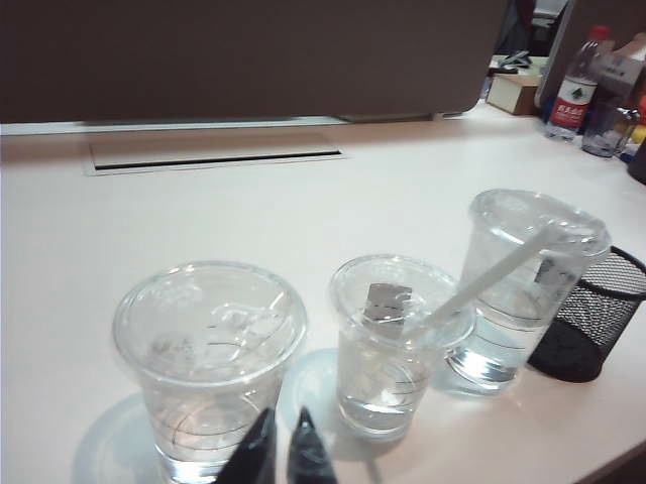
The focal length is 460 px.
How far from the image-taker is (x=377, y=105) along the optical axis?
3.066ft

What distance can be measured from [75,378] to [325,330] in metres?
0.201

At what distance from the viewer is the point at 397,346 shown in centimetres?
26.9

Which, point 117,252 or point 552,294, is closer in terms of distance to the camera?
point 552,294

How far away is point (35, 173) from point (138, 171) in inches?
4.79

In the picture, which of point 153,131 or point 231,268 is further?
point 153,131

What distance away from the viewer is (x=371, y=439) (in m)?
0.328

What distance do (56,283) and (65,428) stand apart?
0.164 metres

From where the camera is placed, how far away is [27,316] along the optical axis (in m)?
0.385

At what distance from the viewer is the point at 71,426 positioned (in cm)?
30.8

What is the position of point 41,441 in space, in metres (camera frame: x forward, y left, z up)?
(0.296, 0.187, -0.128)

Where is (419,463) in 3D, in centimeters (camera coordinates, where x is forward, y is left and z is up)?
(31.8, -6.1, -15.2)

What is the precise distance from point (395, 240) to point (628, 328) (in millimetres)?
265

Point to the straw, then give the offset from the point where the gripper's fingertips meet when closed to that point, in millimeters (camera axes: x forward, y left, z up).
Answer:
[495,271], offset (215, -120, 18)

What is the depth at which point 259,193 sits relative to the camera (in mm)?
630

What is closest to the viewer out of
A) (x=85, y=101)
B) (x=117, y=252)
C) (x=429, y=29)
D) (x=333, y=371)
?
(x=333, y=371)

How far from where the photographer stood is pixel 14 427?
30.1 cm

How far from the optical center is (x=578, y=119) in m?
1.016
